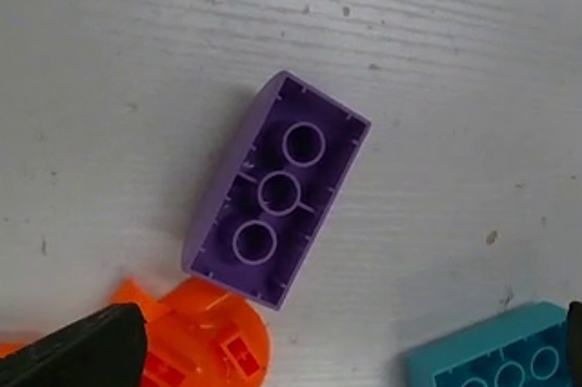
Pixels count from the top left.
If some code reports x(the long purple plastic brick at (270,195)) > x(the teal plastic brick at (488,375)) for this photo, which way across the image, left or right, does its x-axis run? left
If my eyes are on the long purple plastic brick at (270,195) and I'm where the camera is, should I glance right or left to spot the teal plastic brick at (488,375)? right
